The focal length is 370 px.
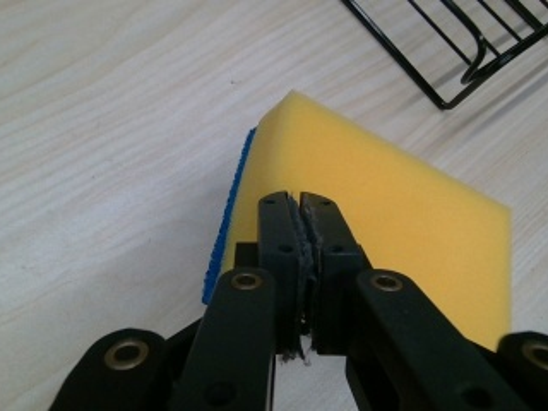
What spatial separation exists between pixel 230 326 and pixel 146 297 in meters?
0.11

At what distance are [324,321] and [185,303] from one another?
0.305 ft

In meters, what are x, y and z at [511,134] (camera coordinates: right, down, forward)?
(0.139, -0.042, 0.221)

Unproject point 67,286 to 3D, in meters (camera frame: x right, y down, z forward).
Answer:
(-0.087, 0.034, 0.153)

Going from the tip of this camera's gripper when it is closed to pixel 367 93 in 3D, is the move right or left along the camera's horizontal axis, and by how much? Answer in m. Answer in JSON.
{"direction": "right", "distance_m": 0.047}

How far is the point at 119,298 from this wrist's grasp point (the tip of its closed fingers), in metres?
0.09

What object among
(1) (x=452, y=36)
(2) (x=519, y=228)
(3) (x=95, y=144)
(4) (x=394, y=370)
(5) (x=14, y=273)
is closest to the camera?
(4) (x=394, y=370)

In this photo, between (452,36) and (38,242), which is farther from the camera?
(452,36)

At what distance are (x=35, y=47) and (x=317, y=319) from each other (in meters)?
0.20

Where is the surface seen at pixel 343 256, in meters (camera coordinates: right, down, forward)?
(0.015, 0.011, 0.081)

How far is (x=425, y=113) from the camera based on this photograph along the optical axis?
21.4 centimetres

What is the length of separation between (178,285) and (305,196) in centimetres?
7.6

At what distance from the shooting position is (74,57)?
0.19m

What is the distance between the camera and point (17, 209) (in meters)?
0.16

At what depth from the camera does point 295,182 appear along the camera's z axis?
0.453 feet

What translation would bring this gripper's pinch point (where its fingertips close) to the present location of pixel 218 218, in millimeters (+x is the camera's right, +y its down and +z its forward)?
(-32, -2, 60)

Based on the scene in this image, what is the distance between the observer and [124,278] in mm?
158

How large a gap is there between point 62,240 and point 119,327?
45 millimetres

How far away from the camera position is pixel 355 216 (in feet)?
0.47

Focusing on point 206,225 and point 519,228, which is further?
point 519,228

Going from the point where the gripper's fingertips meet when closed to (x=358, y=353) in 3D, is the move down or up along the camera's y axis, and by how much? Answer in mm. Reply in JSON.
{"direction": "down", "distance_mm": 22}

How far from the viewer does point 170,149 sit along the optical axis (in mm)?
180

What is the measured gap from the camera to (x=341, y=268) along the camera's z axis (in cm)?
8.1

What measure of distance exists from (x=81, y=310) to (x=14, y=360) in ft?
0.10

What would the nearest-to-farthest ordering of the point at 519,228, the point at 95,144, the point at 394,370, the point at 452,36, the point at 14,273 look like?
the point at 394,370
the point at 14,273
the point at 95,144
the point at 519,228
the point at 452,36

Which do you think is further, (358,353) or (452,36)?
(452,36)

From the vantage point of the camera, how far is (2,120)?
17.0cm
